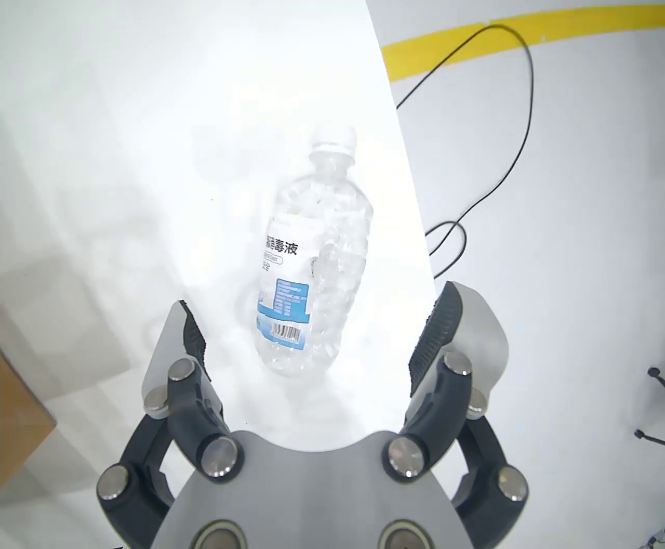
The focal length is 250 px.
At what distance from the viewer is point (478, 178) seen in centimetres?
72.7

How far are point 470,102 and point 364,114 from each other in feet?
2.354

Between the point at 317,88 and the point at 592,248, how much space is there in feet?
4.047

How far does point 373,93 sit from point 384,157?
0.049m

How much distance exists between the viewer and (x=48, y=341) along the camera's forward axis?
0.691 ft

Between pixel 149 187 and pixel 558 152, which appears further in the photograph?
pixel 558 152

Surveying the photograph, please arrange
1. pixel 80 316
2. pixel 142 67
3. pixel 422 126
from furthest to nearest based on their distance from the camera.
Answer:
pixel 422 126 → pixel 80 316 → pixel 142 67

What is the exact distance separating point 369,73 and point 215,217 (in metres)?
0.165

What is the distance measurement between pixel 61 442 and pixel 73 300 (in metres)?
0.168

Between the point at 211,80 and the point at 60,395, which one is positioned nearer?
the point at 211,80

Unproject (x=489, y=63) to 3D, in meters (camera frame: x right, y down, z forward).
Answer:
(0.465, -0.621, 0.651)

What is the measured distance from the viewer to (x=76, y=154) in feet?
0.561

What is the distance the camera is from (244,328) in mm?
231

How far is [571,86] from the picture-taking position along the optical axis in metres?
0.704

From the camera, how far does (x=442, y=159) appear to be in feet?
2.265

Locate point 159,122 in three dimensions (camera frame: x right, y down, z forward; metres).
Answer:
(-0.121, -0.115, 0.174)

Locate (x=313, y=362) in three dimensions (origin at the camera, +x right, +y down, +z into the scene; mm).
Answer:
(-10, 60, 186)

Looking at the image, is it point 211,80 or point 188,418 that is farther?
point 211,80

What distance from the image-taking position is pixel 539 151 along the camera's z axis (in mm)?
743

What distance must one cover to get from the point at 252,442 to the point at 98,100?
0.243 m

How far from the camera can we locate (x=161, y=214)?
0.192 m

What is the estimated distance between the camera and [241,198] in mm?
197

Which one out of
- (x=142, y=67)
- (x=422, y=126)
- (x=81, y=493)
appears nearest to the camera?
(x=142, y=67)
